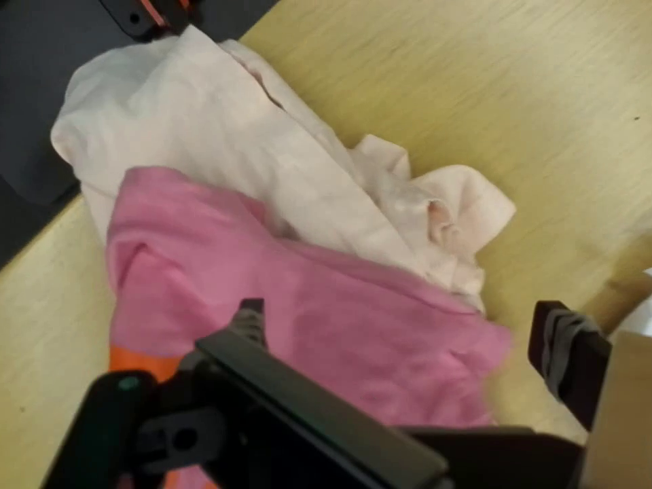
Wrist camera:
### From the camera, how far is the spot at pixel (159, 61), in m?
Approx. 0.244 meters.

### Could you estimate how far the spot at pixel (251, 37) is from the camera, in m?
Approx. 0.242 meters.

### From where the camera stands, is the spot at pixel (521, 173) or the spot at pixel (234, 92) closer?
The spot at pixel (234, 92).

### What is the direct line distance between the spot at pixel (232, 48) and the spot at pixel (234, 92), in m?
Approx. 0.025 meters.

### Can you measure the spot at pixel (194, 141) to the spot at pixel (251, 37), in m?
Approx. 0.063 meters.

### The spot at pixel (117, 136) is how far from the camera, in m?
Approx. 0.228 meters.

